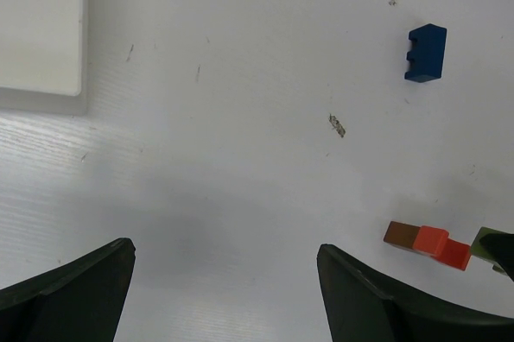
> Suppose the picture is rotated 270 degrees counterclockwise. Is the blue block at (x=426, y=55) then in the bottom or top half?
bottom
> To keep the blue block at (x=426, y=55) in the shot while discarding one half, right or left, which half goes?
left
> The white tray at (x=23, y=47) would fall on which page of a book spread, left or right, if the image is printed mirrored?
right
